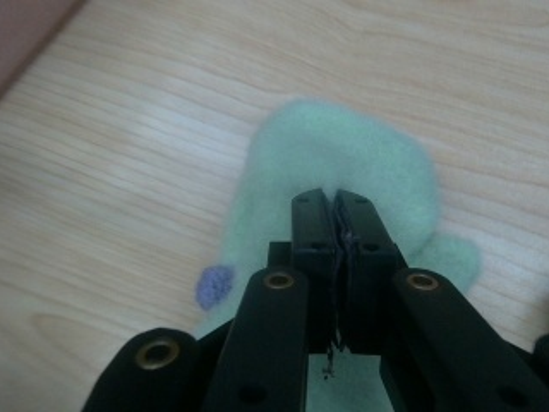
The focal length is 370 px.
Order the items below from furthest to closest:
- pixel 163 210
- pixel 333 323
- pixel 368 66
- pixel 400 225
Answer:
pixel 368 66 > pixel 163 210 > pixel 400 225 > pixel 333 323

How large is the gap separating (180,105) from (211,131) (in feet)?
0.068

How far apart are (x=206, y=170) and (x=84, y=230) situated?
55 mm

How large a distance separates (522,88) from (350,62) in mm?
82

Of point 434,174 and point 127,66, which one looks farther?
point 127,66

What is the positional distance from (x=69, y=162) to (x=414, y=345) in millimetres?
161

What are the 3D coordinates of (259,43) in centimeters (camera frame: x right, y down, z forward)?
(-0.7, -8.1, 18.6)

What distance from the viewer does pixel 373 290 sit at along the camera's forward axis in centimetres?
7.8

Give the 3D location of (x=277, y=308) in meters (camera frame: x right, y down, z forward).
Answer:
(0.001, 0.018, 0.066)

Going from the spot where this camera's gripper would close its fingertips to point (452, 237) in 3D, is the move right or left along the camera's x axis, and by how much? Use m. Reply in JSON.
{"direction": "right", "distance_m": 0.055}

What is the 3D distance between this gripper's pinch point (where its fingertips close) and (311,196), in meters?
0.010

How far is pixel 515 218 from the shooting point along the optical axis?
147 mm

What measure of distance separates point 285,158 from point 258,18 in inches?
3.45

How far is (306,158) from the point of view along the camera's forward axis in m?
0.152

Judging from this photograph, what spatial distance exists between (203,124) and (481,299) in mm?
136

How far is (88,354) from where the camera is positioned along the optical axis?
138mm

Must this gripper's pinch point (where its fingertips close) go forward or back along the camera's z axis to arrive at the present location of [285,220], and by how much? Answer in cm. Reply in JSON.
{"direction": "forward", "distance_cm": 2.6}

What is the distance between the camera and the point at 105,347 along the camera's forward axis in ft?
0.455

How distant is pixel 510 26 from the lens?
183 millimetres

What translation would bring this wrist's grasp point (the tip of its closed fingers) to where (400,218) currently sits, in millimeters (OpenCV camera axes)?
(33, -2, 24)

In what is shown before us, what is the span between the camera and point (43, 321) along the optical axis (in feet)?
0.470

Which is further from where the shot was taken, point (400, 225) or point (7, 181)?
point (7, 181)

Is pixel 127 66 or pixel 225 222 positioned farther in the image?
pixel 127 66

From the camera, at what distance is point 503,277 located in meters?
0.139

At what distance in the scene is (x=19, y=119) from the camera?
17.6cm

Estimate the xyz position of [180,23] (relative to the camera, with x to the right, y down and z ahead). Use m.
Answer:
(-0.048, -0.094, 0.193)

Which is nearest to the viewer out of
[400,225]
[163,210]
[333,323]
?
[333,323]
